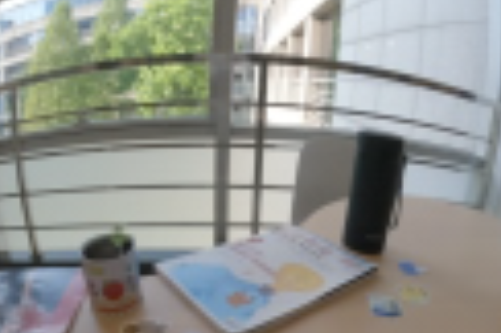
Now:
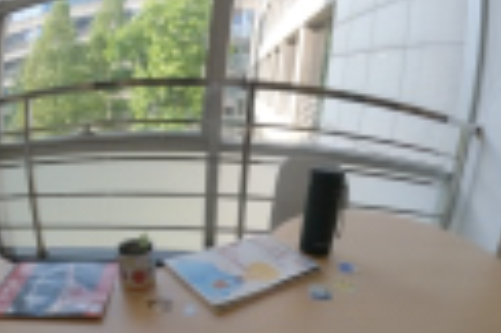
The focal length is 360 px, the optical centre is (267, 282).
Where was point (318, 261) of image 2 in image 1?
[373, 260]
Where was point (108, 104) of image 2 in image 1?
[106, 91]
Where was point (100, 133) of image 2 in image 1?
[98, 122]
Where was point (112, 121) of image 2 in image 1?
[111, 109]
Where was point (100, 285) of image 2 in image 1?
[63, 304]
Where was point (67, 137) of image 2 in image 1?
[61, 129]
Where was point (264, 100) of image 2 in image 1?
[277, 78]
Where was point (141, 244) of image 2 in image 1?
[116, 243]
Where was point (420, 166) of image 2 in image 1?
[446, 149]
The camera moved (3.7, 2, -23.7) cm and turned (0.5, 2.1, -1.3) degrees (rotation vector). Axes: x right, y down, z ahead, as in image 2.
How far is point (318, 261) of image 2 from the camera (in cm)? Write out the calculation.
In image 1: (373, 260)
Lens distortion: small
With the camera's turn undone = (373, 260) rotated by (-0.5, -2.1, 1.3) degrees = (359, 266)
Shift in x = 359 - 318 = 41 px
Pixels from centre = 359 - 267 = 92 px
Depth = (focal length * move right - pixels from centre * move ahead) / shift = (360 * 3.7 - 92 * (-23.7)) / 41 = (1332 - (-2180.4)) / 41 = 3512.4 / 41 = 85.7 cm
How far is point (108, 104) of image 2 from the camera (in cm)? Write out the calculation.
In image 1: (106, 91)
Lens distortion: too large to triangulate
Depth ~ 165.7 cm
